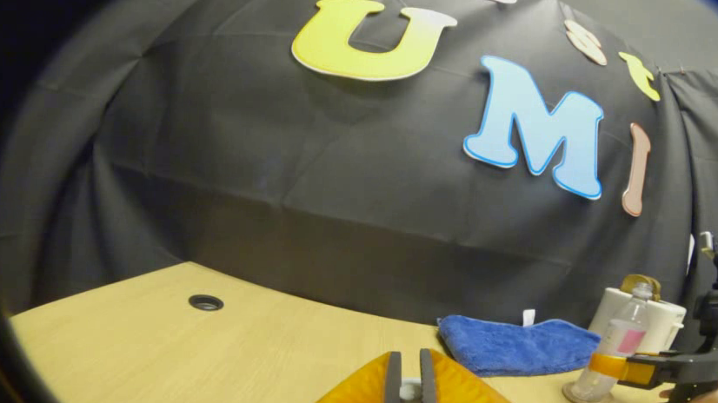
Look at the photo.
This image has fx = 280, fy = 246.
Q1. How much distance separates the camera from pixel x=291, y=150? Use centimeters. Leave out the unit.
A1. 51.8

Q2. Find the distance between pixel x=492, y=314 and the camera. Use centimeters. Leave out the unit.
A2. 48.5

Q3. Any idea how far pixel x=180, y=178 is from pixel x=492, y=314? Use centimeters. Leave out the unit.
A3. 75.2

